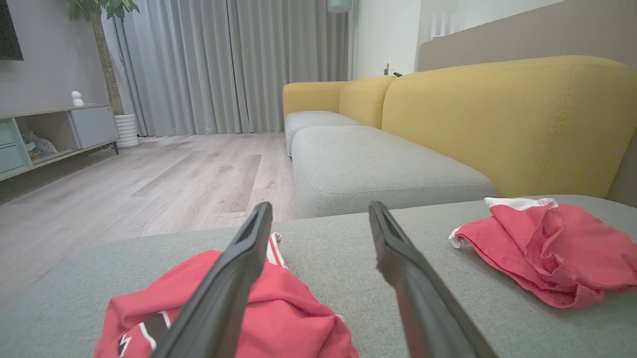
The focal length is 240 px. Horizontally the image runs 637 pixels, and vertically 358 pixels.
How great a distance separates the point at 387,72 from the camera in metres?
2.18

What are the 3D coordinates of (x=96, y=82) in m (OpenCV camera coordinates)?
(-2.403, -1.168, 2.527)

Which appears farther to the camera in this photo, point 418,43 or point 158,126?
point 158,126

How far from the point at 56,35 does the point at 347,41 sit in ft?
10.16

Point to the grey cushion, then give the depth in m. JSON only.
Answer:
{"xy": [348, 259], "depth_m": 0.300}

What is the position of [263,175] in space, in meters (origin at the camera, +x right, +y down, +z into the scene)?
(-0.391, -0.101, 1.738)

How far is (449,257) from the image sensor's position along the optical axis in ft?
0.97

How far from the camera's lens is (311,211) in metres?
0.66

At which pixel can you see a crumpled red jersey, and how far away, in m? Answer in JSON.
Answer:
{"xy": [278, 318], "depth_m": 0.169}

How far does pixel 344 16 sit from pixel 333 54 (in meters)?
0.49

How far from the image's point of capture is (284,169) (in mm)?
1863

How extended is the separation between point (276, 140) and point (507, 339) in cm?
286.9

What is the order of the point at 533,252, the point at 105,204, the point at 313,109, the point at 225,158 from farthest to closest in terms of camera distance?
the point at 313,109, the point at 225,158, the point at 105,204, the point at 533,252

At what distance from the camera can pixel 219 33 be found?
9.971 feet

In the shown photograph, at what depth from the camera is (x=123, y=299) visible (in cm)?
19.8

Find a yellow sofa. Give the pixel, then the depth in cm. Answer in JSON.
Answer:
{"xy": [497, 119], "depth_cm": 73.2}

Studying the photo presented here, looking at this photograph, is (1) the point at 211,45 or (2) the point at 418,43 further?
(1) the point at 211,45

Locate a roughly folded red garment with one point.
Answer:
(552, 248)

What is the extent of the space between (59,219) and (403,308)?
173.9cm

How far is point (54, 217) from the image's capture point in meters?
1.20

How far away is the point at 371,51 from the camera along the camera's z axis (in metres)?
2.50
